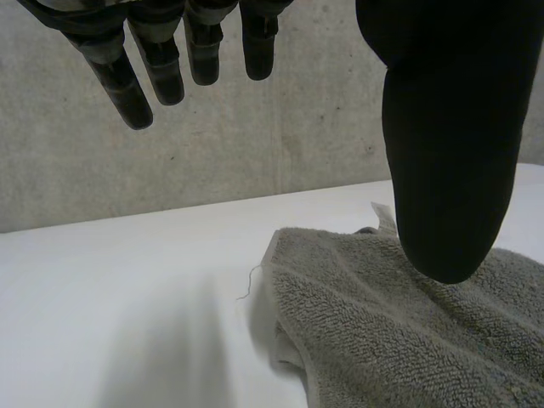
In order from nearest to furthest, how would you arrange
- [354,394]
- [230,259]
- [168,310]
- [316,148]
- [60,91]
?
1. [354,394]
2. [168,310]
3. [230,259]
4. [60,91]
5. [316,148]

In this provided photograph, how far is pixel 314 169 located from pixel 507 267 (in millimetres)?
469

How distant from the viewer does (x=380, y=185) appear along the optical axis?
28.88 inches

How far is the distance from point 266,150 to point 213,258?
31.1 centimetres

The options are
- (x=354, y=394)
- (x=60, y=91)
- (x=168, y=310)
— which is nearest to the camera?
(x=354, y=394)

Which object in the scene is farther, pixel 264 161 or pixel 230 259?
pixel 264 161

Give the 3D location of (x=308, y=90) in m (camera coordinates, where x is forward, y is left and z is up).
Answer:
(0.671, -0.071, 0.234)

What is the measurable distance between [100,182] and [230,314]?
43.5 cm

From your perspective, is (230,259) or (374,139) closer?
(230,259)

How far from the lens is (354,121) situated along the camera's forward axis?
0.716 m

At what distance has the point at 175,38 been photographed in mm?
576

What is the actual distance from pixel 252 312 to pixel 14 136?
0.532 meters

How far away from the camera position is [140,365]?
271 mm

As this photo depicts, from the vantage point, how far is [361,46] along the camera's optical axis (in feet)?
2.205

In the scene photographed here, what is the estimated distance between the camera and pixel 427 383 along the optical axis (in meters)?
0.211

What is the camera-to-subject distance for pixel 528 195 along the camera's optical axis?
60.8 cm

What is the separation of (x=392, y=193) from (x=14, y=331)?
62.2 cm

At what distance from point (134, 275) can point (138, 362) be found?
6.23 inches

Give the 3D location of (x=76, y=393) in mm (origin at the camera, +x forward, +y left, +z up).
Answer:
(249, 148, -141)

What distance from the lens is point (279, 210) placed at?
618mm

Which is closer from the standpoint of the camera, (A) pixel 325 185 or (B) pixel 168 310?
(B) pixel 168 310

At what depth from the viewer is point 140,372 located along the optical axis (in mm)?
263

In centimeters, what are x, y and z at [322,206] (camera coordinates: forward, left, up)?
(61.7, -9.2, 0.0)
